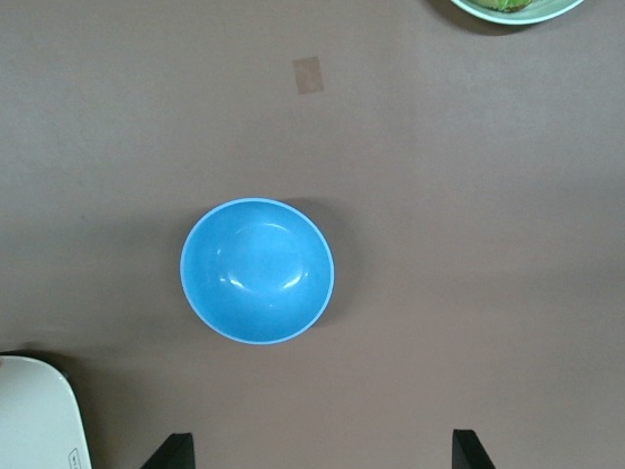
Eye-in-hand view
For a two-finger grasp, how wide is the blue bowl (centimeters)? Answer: 13.4 centimeters.
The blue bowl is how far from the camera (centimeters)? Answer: 42.6 centimeters.
